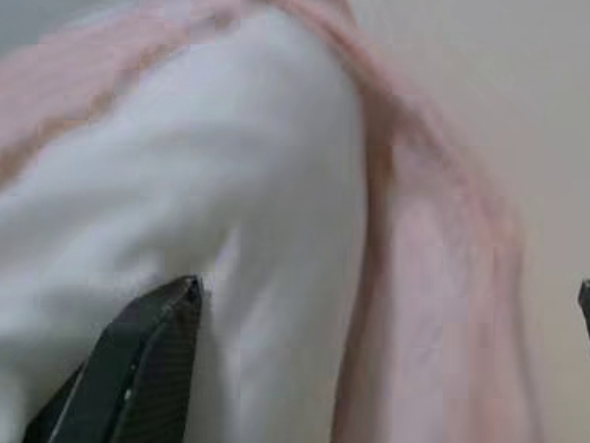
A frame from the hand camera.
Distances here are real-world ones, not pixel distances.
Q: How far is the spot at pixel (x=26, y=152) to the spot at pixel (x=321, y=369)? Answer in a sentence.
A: The vector from the spot at pixel (x=26, y=152) to the spot at pixel (x=321, y=369) has a length of 8.1 centimeters.
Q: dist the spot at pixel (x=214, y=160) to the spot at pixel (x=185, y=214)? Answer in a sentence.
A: The distance separating the spot at pixel (x=214, y=160) and the spot at pixel (x=185, y=214) is roughly 1.4 centimeters.
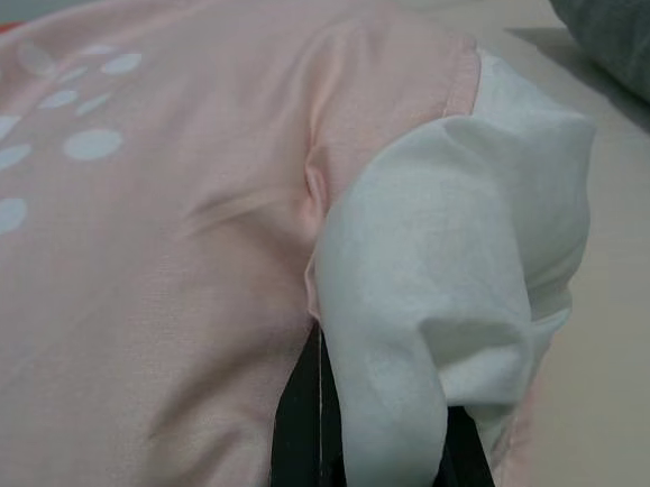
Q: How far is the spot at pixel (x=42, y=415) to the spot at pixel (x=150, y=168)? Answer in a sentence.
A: The vector from the spot at pixel (x=42, y=415) to the spot at pixel (x=150, y=168) has a length of 5.8 centimeters.
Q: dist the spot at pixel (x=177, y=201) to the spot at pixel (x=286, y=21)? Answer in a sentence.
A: The distance separating the spot at pixel (x=177, y=201) and the spot at pixel (x=286, y=21) is roughly 8.9 centimeters.
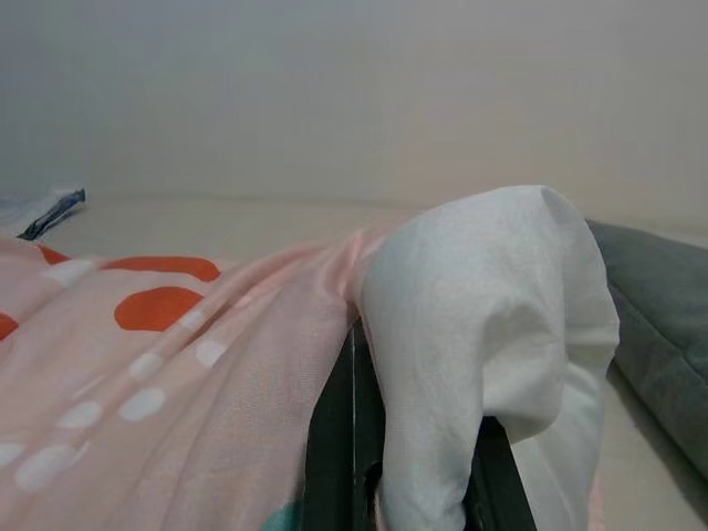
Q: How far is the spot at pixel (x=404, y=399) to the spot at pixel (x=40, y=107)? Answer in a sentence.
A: The vector from the spot at pixel (x=404, y=399) to the spot at pixel (x=40, y=107) has a length of 107.8 centimeters.
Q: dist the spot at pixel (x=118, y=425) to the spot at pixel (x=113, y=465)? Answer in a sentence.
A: The distance separating the spot at pixel (x=118, y=425) and the spot at pixel (x=113, y=465) is roughly 1.3 centimeters.
